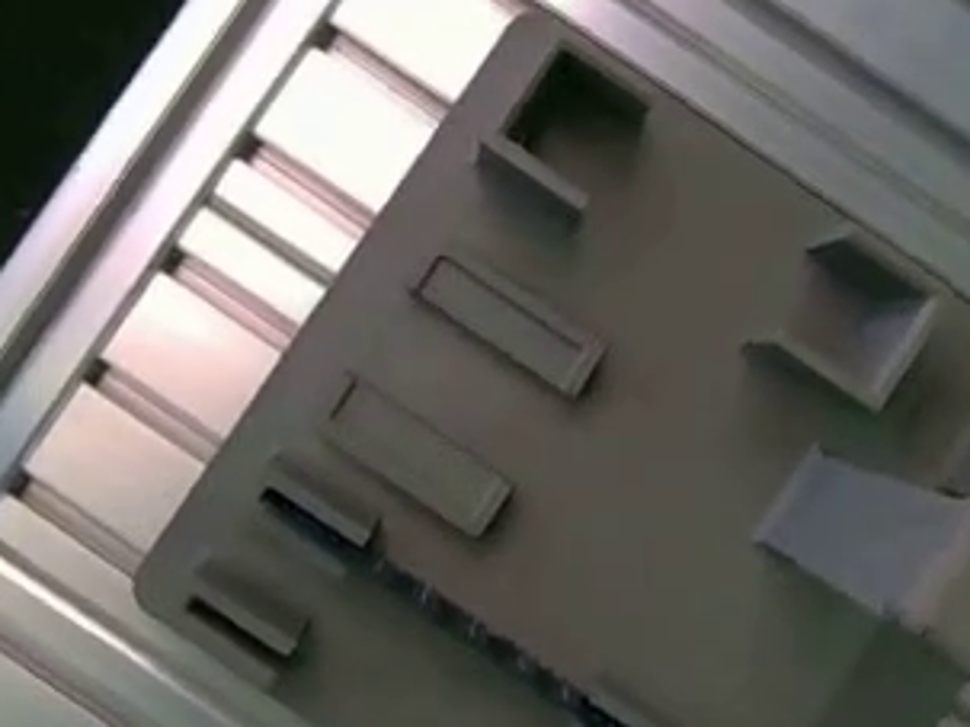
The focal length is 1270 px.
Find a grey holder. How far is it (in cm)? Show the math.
Pixel: (949, 565)
Opposite edges: (894, 618), (969, 499)
Apparent size = sqrt((969 - 894)^2 + (618 - 499)^2) = 141 px
True size: about 2.6 cm
Depth = focal length * true size / apparent size = 1270 * 2.6 / 141 = 23.4 cm
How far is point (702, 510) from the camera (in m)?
0.37
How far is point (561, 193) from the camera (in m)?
0.33
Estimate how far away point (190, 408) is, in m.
0.37
